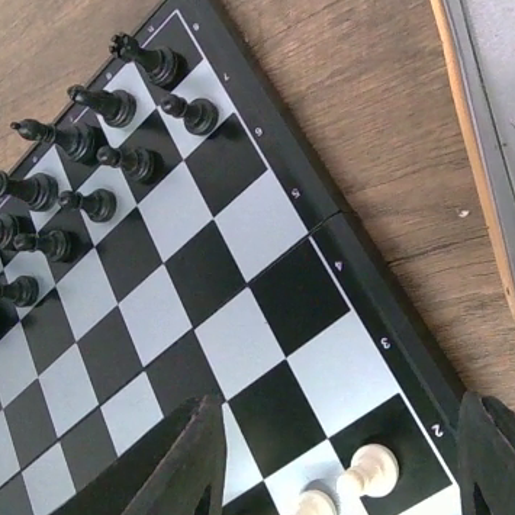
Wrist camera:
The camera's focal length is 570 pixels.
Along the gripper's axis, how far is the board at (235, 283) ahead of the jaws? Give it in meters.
The board at (235, 283): 0.118 m.
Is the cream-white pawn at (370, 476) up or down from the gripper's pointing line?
Shift down.
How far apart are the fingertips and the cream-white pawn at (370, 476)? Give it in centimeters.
It's 9.0 cm.
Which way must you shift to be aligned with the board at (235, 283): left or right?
The answer is left.
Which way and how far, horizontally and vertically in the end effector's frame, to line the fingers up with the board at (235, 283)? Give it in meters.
Move 0.040 m to the left and 0.042 m down.
